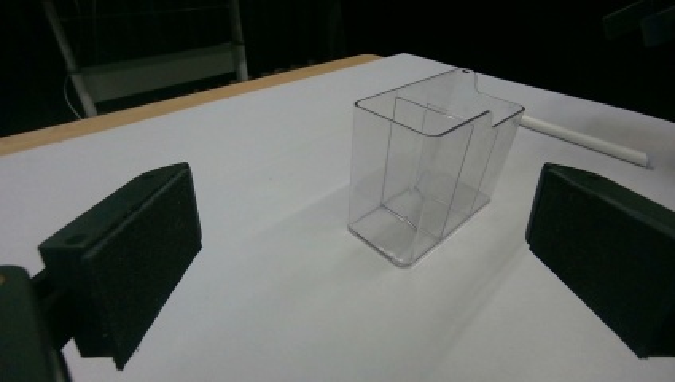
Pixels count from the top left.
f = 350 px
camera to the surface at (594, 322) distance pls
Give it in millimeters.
208 millimeters.

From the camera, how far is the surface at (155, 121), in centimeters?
42.0 centimeters.

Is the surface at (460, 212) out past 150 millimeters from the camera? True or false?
True.

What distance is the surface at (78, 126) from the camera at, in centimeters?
44.7 centimeters.

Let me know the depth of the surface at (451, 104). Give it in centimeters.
28.9 centimeters.

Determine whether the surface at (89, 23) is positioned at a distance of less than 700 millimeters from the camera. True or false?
False.

